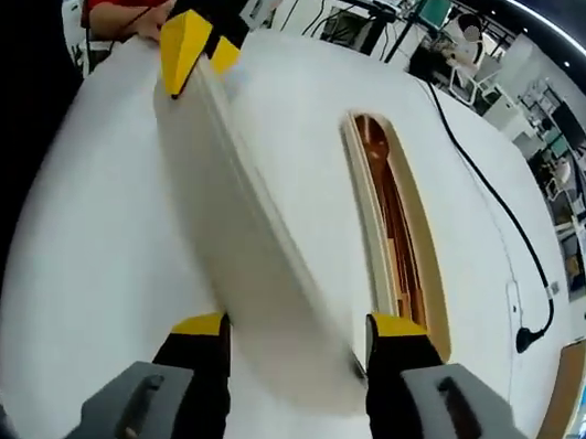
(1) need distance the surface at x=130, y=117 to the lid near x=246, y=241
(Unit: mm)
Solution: about 184 mm
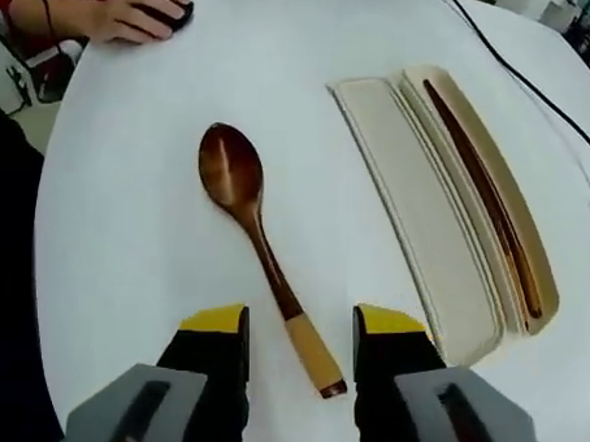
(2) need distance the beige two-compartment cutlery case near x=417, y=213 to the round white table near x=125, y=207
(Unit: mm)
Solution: about 202 mm
